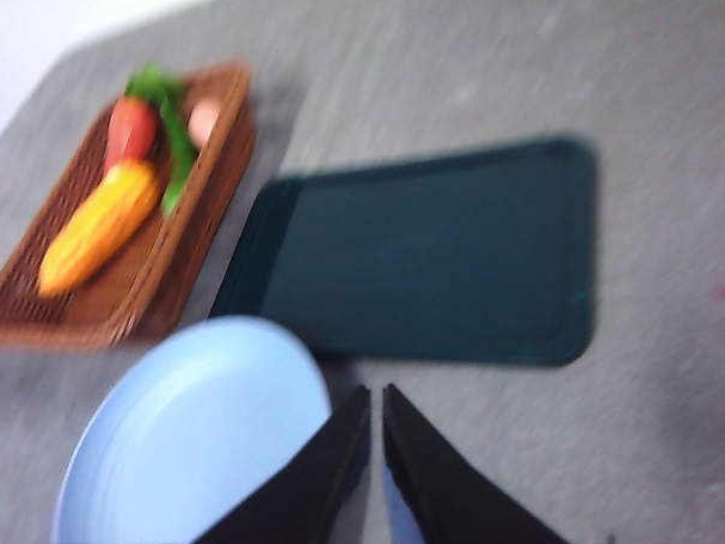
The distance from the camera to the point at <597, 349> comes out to 27.3 cm.
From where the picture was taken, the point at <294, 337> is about 36.8 cm away.
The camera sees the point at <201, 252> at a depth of 44.9 cm.
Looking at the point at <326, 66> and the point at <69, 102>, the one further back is the point at <69, 102>.
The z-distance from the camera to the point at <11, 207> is 70.0 cm.
